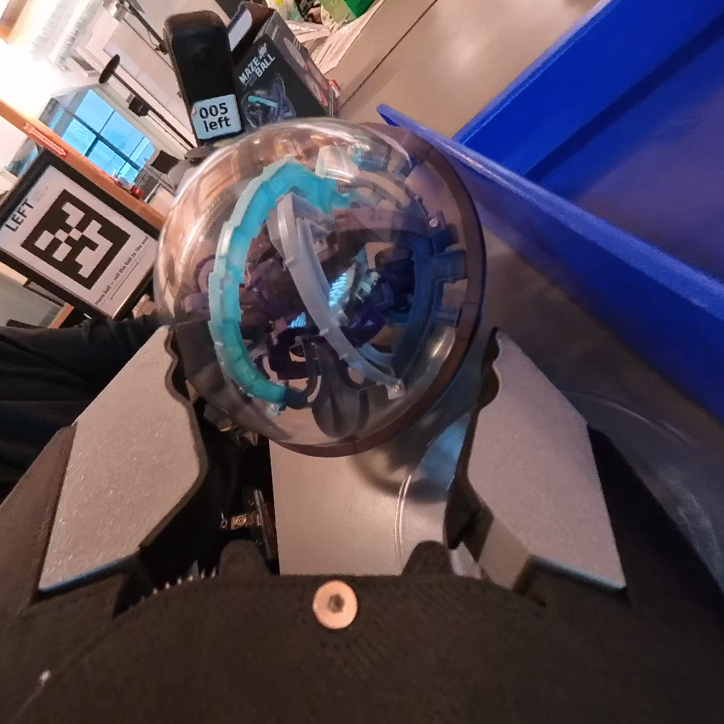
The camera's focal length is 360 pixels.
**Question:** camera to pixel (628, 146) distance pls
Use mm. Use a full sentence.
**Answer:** The camera is separated from pixel (628, 146) by 215 millimeters.

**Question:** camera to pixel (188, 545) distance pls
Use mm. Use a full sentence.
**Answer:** The camera is separated from pixel (188, 545) by 66 millimeters.

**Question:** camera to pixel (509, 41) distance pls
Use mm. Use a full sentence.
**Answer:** The camera is separated from pixel (509, 41) by 369 millimeters.

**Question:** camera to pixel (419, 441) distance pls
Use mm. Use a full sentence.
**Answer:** The camera is separated from pixel (419, 441) by 205 millimeters.

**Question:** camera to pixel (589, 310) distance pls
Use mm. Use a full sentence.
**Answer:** The camera is separated from pixel (589, 310) by 179 millimeters.

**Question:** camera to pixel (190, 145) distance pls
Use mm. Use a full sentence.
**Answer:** The camera is separated from pixel (190, 145) by 4745 millimeters.

